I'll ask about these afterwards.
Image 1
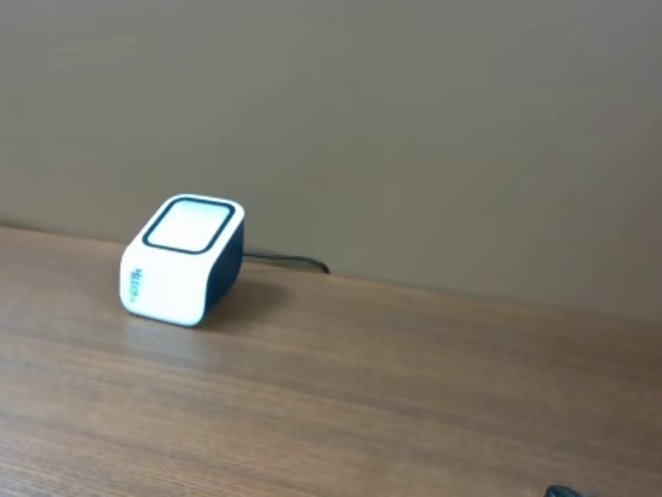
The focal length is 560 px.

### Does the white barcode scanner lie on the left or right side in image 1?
Left

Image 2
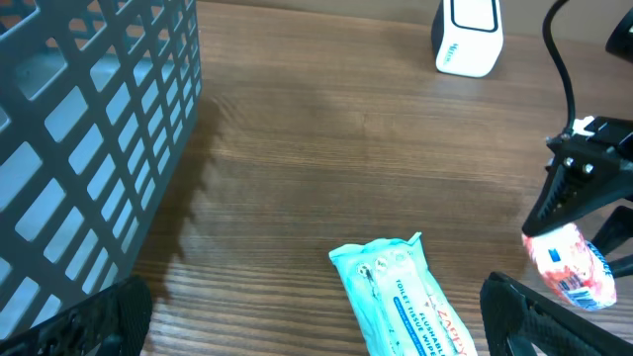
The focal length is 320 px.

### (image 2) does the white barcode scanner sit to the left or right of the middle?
Right

